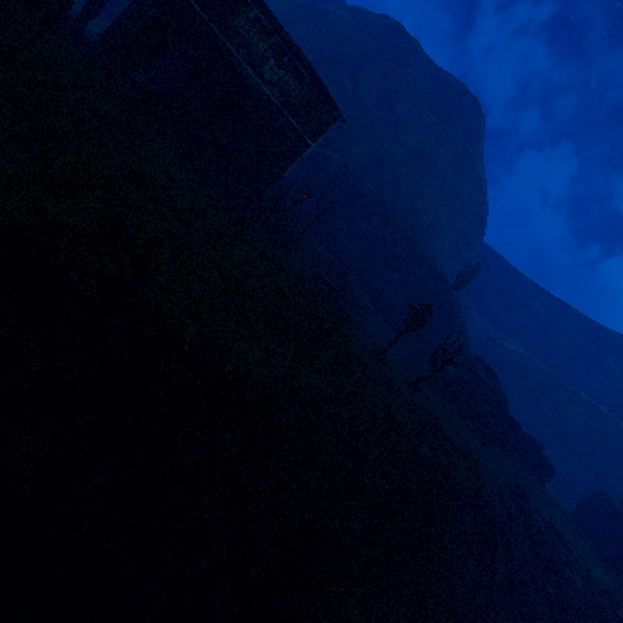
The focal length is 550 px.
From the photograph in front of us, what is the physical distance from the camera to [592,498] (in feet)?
149

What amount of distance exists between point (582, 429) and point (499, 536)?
4473cm

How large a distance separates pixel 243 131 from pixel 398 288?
820 inches

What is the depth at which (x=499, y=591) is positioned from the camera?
2623 cm

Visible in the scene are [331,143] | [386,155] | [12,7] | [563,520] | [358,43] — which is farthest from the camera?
[358,43]

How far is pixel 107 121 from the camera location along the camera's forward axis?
57.3 ft

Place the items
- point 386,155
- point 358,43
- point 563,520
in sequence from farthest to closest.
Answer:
point 358,43 → point 386,155 → point 563,520

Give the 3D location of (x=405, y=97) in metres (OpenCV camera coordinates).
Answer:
(10.81, -24.80, 61.80)

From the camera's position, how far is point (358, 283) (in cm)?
4281

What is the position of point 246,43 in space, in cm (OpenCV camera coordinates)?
(-303, -1264, 2498)

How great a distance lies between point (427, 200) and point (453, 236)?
9627mm

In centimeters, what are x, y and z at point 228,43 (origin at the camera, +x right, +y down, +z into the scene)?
(-387, -1248, 2465)

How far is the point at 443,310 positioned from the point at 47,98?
36.7 meters

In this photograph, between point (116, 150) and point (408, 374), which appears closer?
point (116, 150)

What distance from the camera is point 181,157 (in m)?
22.7

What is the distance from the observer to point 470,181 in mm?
67129

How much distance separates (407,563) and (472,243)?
58.0 meters

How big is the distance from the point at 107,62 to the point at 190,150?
16.2 ft

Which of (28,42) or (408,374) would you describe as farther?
(408,374)

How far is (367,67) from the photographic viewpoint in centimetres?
6100

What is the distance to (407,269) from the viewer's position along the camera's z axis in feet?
146

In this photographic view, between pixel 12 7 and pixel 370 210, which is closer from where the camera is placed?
pixel 12 7

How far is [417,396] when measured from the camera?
26.9 meters
